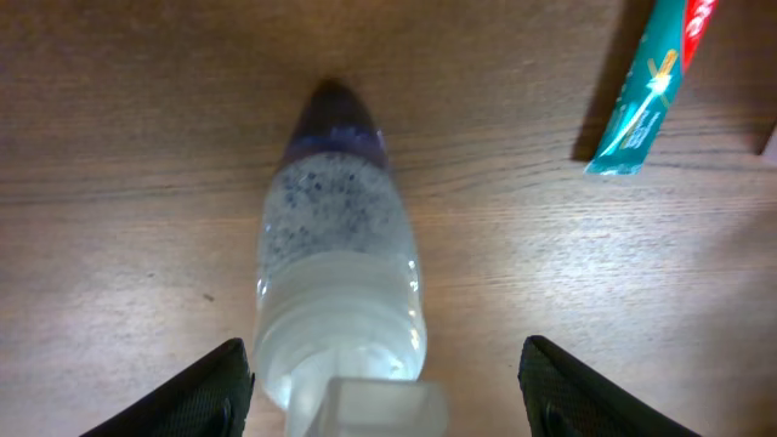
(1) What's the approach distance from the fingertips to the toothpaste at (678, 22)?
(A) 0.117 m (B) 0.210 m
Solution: (A)
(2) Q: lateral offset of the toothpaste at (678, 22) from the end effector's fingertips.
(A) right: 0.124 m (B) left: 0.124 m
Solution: (A)
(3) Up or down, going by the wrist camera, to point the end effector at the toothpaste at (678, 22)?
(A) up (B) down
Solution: (A)
